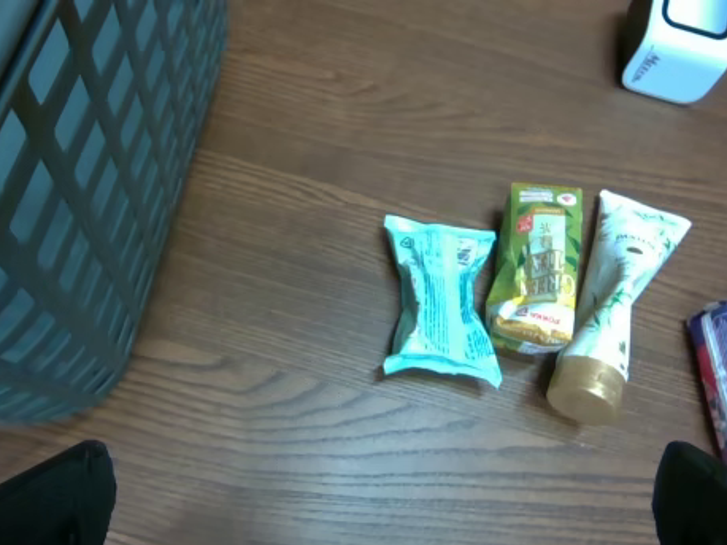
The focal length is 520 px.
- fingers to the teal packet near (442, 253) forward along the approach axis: 11.4 inches
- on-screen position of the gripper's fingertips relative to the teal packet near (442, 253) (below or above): below
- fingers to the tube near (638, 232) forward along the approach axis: 12.5 inches
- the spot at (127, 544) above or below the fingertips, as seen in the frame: below
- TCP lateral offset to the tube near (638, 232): right by 8.3 inches
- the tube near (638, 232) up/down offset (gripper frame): down by 2.7 inches
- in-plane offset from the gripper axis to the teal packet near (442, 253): right by 2.0 inches, then down by 3.0 inches
